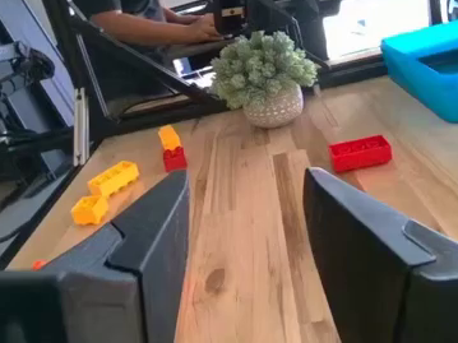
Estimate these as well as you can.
how much do we translate the arm in the plane normal to the approach direction to target the yellow-orange block at pixel column 89, row 211
Left: 15.6 cm and down: 22.6 cm.
Robot, how far forward along the gripper's axis is the yellow-orange block at pixel column 89, row 211 from your fingertips?
32.8 cm.
